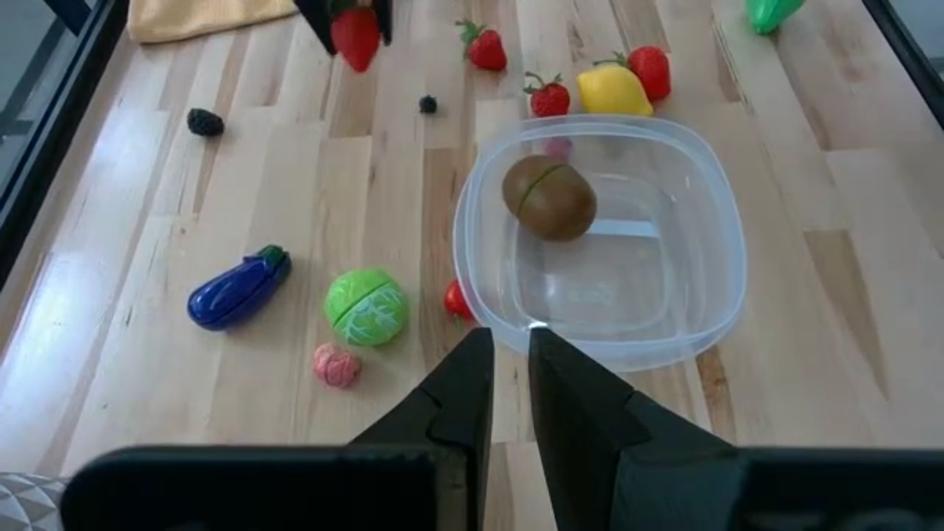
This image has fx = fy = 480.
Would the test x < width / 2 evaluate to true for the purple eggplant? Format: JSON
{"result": "yes"}
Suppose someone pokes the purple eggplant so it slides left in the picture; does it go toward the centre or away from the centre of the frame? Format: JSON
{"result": "away from the centre"}
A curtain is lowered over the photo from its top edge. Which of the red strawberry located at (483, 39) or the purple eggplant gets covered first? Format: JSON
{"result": "the red strawberry"}
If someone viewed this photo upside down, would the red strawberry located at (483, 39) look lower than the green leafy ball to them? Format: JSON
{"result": "yes"}
